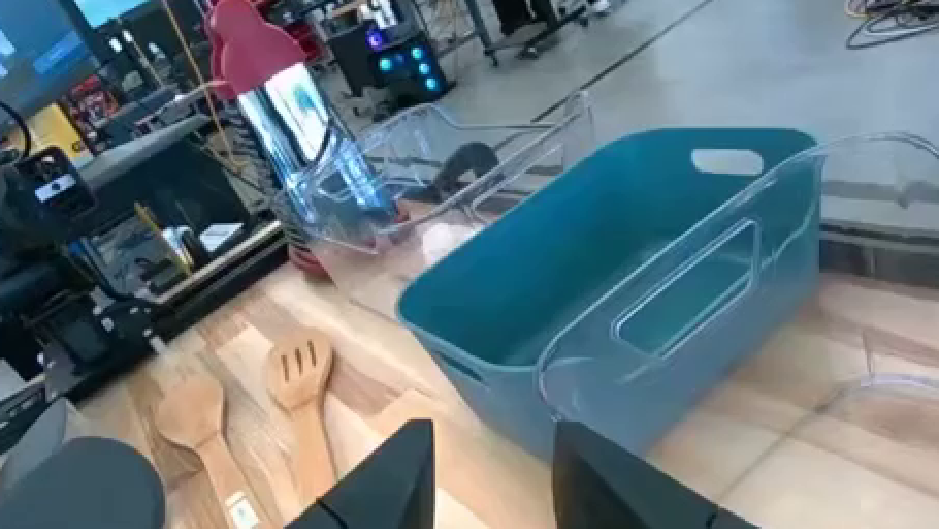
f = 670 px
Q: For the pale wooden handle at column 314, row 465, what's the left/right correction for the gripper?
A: Left by 84mm.
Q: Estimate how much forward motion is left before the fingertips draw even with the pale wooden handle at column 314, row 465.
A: Approximately 264mm.
